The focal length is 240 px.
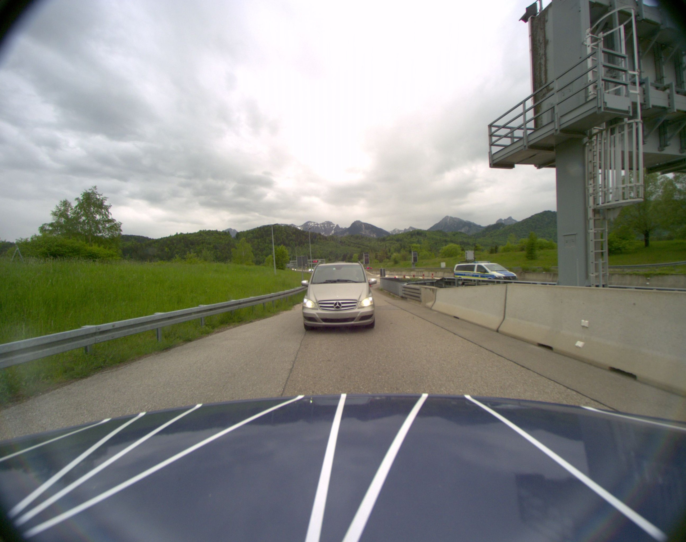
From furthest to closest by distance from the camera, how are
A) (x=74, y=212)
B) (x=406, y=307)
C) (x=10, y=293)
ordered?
(x=74, y=212) > (x=406, y=307) > (x=10, y=293)

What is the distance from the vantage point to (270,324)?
8.12 metres

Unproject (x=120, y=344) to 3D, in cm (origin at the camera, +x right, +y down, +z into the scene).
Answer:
(-408, 130, 439)

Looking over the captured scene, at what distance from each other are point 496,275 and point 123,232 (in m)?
43.7

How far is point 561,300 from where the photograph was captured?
4259mm

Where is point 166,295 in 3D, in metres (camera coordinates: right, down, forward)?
(-7.00, 0.86, 9.50)

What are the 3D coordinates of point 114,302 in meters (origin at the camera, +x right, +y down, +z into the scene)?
(-7.06, 0.87, 7.40)

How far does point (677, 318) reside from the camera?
112 inches

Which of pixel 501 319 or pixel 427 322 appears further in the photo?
pixel 427 322

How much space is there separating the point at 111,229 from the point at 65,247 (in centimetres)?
2106

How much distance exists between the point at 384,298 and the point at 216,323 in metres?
9.45

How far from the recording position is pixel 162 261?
27.4 meters

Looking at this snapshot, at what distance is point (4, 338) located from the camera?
15.6 ft

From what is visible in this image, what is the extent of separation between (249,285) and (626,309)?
15495 mm

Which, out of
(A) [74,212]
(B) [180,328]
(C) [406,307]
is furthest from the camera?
(A) [74,212]

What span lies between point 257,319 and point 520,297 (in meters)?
7.88

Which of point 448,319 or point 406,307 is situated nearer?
point 448,319

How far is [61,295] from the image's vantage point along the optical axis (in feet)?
21.7

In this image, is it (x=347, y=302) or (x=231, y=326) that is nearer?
(x=347, y=302)

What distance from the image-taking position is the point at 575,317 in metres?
4.00

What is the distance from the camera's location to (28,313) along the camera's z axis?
547cm

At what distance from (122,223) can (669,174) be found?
4948 centimetres

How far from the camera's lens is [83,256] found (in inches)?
650
